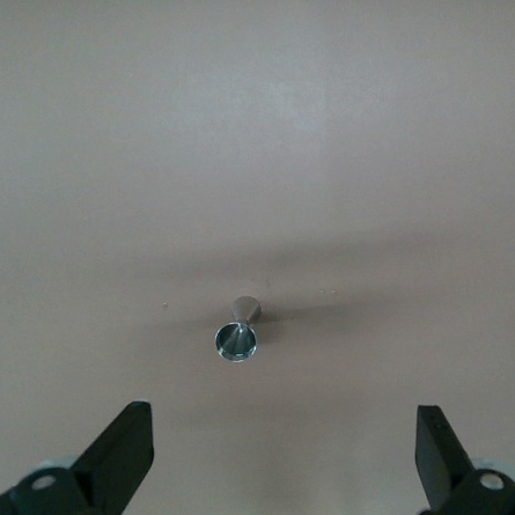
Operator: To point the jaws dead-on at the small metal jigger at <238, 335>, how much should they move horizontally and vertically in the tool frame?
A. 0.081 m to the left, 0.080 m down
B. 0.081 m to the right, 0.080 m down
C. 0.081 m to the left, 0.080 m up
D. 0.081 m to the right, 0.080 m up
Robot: A. 0.081 m to the left, 0.080 m down
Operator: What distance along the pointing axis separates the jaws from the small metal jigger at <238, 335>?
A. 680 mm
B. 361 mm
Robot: B. 361 mm
